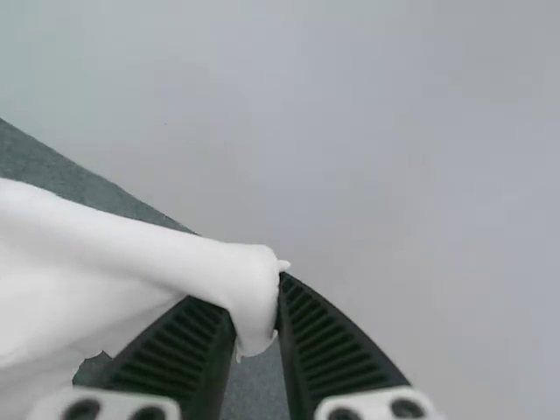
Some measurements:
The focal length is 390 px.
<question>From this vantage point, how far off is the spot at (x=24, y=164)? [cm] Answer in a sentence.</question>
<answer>From the viewpoint of this photo, the spot at (x=24, y=164) is 46.4 cm away.</answer>
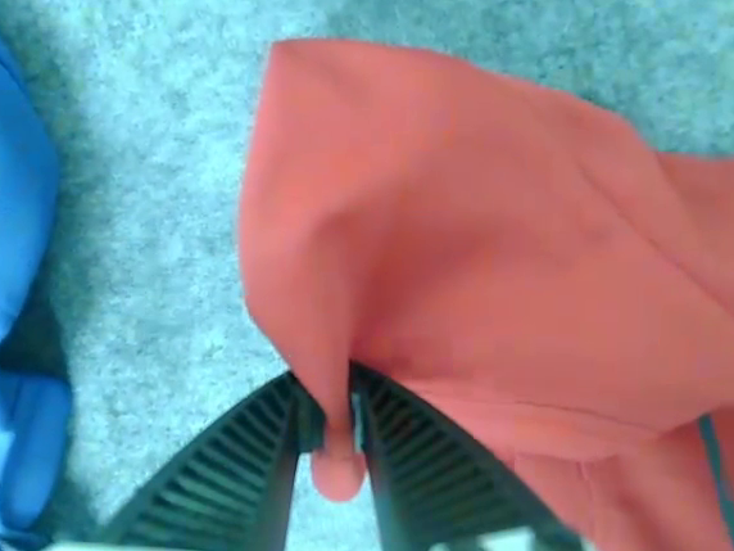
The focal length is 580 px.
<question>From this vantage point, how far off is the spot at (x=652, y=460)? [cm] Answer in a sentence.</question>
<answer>From the viewpoint of this photo, the spot at (x=652, y=460) is 15.1 cm away.</answer>
